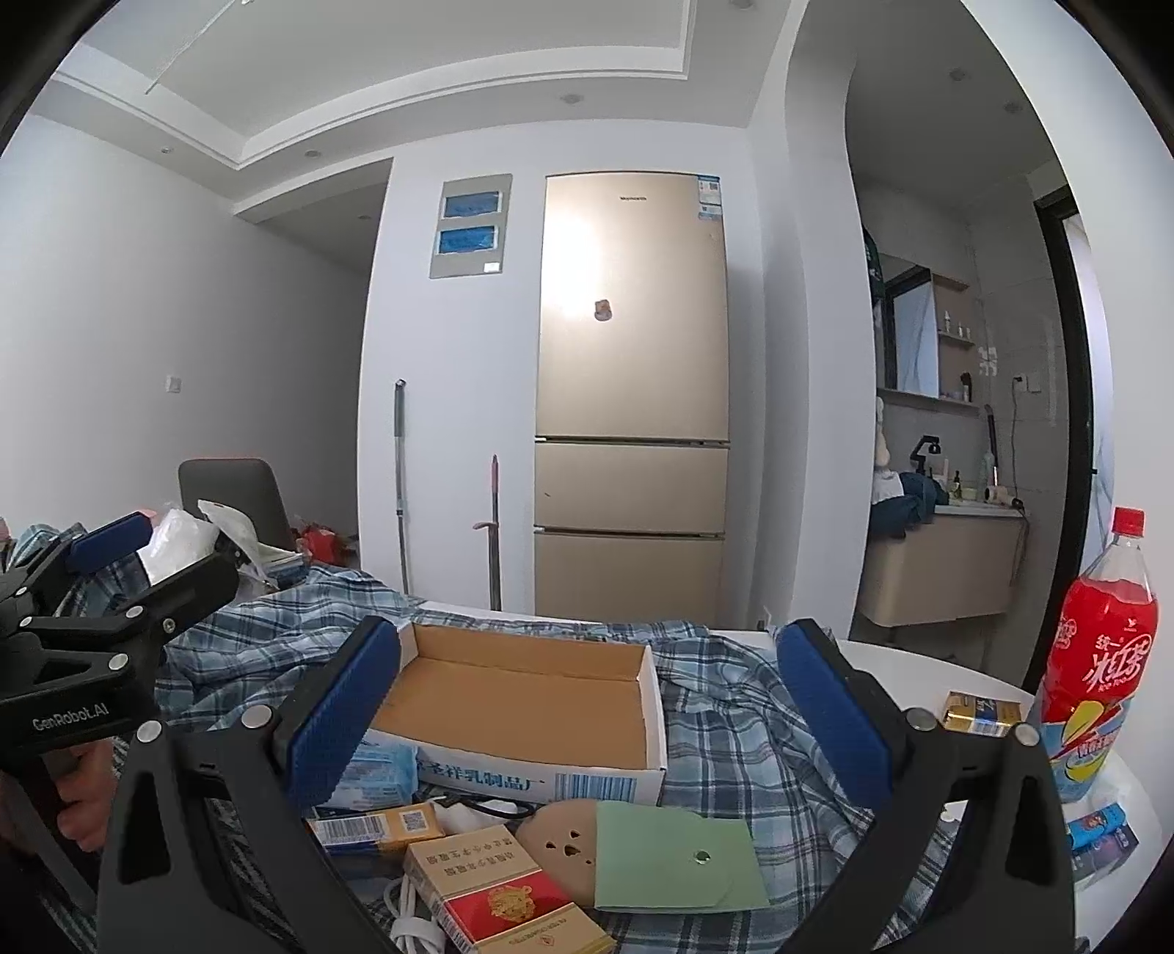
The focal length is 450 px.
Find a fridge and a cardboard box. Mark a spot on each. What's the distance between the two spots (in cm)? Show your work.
Fridge: pixel (633, 339), depth ≈ 114.9 cm
Cardboard box: pixel (475, 862), depth ≈ 14.8 cm
Difference in the image plane ≈ 59.7 cm
Depth difference = 114.9 - 14.8 = 100.1 cm
Total distance = √(difference in the image plane² + depth difference²) = √(59.7² + 100.1²) = 116.6 cm
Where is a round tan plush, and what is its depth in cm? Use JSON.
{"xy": [556, 836], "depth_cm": 19.4}
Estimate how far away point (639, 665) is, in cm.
40.4
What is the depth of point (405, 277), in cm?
171.2
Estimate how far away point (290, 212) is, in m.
2.039
